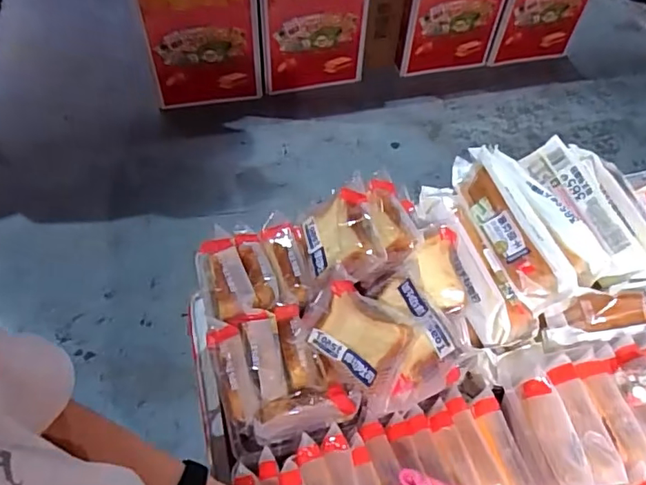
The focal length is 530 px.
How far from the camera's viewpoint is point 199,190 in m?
1.834

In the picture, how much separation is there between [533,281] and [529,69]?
169.7 centimetres

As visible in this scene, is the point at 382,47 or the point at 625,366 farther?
the point at 382,47

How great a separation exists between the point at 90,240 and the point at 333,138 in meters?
0.850

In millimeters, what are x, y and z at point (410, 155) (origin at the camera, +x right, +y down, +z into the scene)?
(313, -309, 1863)

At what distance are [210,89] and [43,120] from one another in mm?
565

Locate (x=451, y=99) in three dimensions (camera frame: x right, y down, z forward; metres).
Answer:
(0.488, -0.542, 1.977)

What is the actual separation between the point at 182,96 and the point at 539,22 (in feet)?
4.469

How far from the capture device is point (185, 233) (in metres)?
1.666

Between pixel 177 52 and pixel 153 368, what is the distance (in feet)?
3.235

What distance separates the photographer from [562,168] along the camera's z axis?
73.2 cm

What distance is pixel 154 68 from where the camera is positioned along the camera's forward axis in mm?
1781

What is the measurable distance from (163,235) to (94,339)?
364 millimetres

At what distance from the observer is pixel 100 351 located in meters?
1.473

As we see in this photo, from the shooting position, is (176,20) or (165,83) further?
(165,83)

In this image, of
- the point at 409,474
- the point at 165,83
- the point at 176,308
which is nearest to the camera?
the point at 409,474

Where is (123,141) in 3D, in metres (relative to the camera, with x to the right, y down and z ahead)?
(-0.675, -0.341, 1.809)

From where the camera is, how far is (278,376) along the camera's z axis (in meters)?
0.612

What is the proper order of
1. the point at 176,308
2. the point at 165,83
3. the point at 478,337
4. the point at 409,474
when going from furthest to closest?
the point at 165,83, the point at 176,308, the point at 478,337, the point at 409,474

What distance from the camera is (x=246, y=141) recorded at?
184.7cm

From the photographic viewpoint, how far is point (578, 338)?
1.982 feet

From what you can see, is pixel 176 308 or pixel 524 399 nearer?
pixel 524 399

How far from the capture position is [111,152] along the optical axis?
5.910ft
